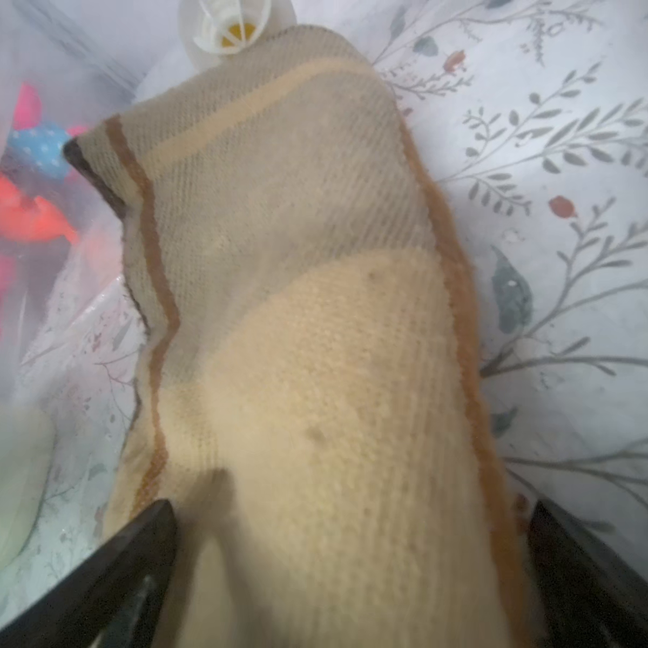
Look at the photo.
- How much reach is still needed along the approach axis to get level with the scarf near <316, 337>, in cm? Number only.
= 1.1
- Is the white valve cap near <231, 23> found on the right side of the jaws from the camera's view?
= No.
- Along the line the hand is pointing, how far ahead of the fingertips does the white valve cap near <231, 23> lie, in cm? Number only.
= 17.7
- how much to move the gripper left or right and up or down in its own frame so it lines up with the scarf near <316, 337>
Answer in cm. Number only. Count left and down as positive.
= (+0.9, -4.7)
